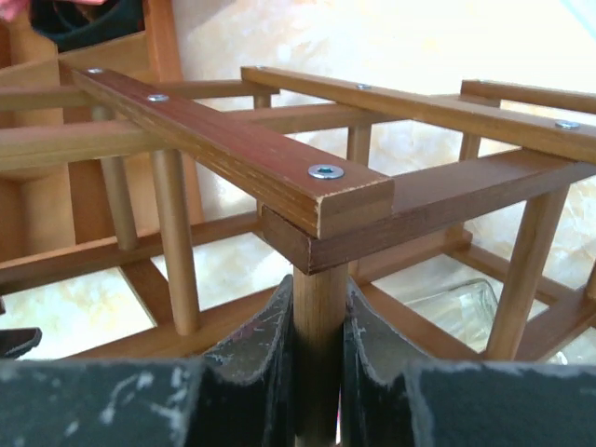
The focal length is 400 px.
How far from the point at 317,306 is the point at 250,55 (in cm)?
33.9

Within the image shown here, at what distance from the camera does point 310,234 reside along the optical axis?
0.269 ft

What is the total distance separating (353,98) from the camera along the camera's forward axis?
0.20 meters

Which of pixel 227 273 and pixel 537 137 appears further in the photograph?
pixel 227 273

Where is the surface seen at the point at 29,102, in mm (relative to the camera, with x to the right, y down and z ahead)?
(-136, -61, 216)

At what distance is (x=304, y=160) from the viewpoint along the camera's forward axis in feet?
0.32

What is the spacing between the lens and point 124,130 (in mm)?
151

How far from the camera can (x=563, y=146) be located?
0.13 m

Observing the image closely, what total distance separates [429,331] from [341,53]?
271 millimetres

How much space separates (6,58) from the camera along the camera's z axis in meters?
0.41

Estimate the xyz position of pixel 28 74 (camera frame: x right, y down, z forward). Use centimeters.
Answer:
(-23.2, -12.9, 36.7)

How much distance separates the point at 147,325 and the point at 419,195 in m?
0.32

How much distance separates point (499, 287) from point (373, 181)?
0.28 meters

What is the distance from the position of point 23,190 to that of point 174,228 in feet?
0.95

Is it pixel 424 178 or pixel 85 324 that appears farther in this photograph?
pixel 85 324

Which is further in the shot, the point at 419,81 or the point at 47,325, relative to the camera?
the point at 47,325

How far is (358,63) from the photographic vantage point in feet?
1.18

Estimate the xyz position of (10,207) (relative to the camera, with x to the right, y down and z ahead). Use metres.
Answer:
(-0.254, -0.014, 0.377)

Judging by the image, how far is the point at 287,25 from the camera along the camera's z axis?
1.237ft

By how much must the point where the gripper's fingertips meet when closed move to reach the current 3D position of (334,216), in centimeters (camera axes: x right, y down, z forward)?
(-0.1, -2.3, -6.8)

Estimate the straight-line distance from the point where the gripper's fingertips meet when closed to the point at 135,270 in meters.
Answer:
0.15

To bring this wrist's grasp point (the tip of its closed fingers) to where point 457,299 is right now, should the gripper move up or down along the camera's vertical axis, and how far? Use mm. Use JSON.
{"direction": "down", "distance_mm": 40}

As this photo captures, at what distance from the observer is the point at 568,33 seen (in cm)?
32.9

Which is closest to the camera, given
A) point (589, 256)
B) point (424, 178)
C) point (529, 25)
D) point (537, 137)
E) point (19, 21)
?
point (424, 178)

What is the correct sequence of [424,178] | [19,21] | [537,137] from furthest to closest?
[19,21] → [537,137] → [424,178]

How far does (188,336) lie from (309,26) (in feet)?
0.98

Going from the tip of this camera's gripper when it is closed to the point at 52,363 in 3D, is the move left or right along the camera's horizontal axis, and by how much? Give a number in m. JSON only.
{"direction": "left", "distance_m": 0.030}
